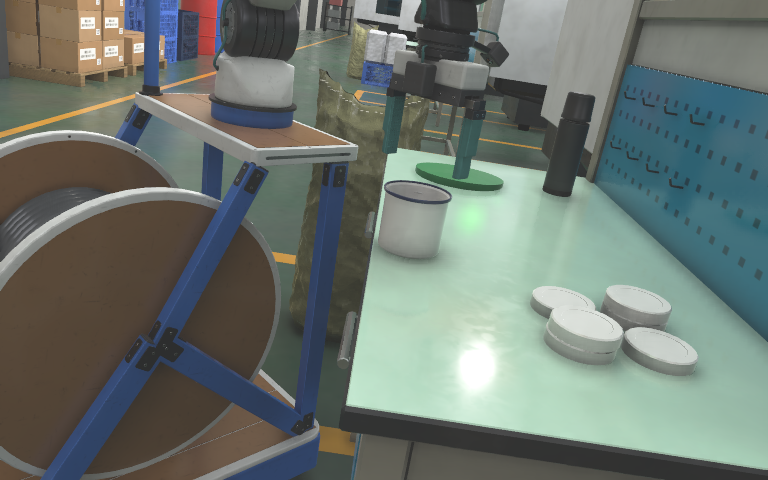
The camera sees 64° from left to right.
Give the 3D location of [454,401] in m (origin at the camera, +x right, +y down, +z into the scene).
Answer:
(0.057, 0.132, 0.496)

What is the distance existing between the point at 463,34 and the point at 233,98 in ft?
2.11

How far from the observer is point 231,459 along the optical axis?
51.21 inches

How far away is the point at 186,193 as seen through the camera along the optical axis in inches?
41.13

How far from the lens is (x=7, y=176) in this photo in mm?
1215

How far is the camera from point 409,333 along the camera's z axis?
591 mm

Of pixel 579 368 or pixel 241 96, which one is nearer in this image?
pixel 579 368

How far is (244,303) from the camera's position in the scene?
121.6 centimetres

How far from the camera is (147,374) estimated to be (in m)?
1.07

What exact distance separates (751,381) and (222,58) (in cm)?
103.8

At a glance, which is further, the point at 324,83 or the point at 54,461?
the point at 324,83

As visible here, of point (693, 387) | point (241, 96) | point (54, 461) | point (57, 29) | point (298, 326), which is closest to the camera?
point (693, 387)

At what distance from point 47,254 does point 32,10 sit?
18.818 ft

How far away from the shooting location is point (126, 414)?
1121 mm

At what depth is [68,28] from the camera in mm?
5579

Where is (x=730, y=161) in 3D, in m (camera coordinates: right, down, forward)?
(0.474, -0.108, 0.834)

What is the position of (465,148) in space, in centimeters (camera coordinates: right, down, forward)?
(9.5, -10.7, 71.3)

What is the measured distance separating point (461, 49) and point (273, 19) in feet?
1.96

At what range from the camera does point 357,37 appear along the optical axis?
9724 millimetres

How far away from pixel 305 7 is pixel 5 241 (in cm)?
2302.9

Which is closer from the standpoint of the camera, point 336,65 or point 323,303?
point 323,303

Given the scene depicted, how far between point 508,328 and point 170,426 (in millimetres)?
837

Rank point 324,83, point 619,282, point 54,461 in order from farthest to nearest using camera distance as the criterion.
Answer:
point 324,83, point 54,461, point 619,282
